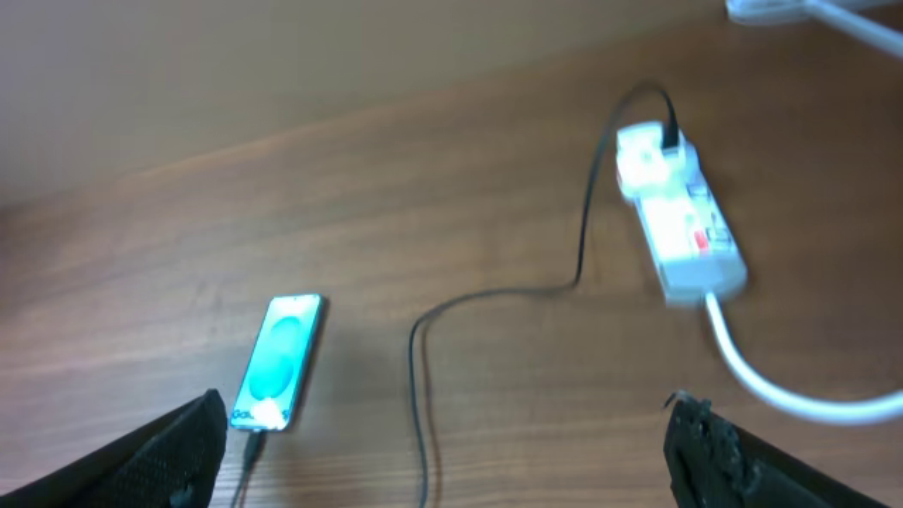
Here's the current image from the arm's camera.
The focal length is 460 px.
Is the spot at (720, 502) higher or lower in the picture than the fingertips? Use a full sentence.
In the picture, the spot at (720, 502) appears lower than the fingertips.
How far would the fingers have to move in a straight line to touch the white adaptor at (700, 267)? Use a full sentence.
From the end effector fingertips to the white adaptor at (700, 267) it is 14.3in.
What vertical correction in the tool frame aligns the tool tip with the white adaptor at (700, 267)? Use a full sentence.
The TCP, moving up or down in the gripper's frame to center on the white adaptor at (700, 267), needs to go 4.0in down.
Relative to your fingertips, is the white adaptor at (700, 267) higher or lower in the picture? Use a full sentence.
In the picture, the white adaptor at (700, 267) appears higher than the fingertips.
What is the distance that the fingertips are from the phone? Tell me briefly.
Straight-line range from the fingertips to the phone: 16.8in.
